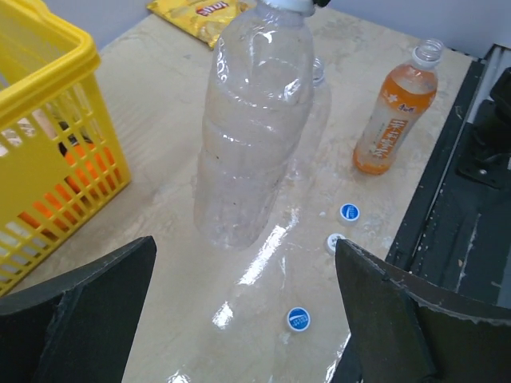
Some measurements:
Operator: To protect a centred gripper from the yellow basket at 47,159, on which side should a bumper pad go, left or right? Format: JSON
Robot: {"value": "left"}
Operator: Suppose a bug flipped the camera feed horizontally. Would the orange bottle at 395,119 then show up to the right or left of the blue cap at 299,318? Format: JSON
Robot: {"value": "left"}
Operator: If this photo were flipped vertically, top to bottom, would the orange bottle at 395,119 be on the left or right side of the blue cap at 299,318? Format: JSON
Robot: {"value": "right"}
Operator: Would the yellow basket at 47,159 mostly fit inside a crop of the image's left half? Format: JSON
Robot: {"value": "yes"}
